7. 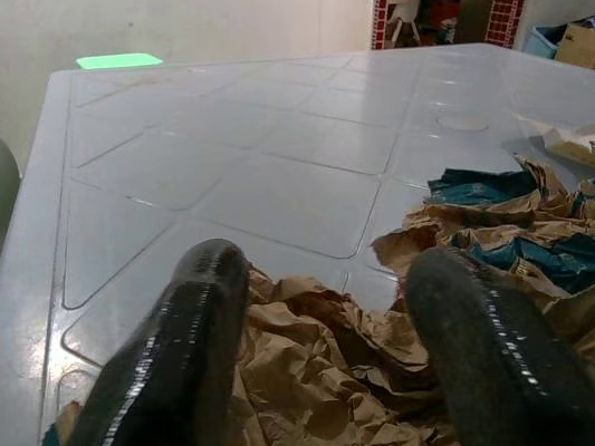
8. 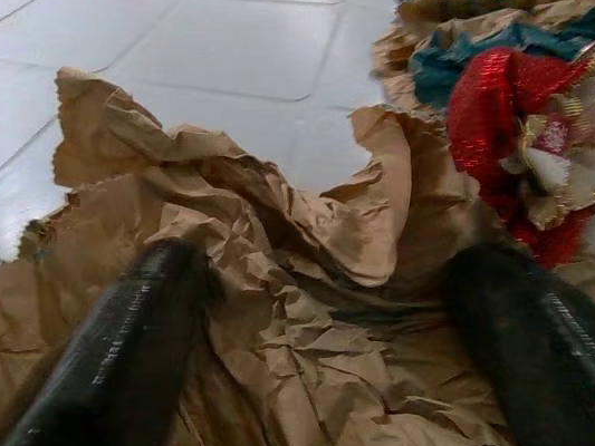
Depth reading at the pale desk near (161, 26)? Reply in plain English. It's 288 mm away.
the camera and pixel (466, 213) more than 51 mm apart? yes
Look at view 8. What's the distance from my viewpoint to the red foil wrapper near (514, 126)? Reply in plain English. Roughly 105 mm from the viewpoint.
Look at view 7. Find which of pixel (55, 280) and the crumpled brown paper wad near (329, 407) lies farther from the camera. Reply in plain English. It would be pixel (55, 280).
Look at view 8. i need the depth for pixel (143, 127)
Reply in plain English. Its depth is about 114 mm.
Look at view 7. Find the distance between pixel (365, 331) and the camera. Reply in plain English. Close to 164 mm.
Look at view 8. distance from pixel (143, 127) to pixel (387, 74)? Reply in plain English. Approximately 136 mm.
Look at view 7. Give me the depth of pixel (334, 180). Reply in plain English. Somewhere near 347 mm.
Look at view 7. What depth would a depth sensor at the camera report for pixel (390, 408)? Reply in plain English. Estimated at 143 mm.
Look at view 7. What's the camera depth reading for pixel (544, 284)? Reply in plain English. I'd estimate 176 mm.
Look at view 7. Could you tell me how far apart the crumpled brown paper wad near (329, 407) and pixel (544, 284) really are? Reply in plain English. Roughly 102 mm.
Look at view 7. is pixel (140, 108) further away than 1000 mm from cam no
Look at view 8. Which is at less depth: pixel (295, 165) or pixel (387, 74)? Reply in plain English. Pixel (295, 165) is closer to the camera.
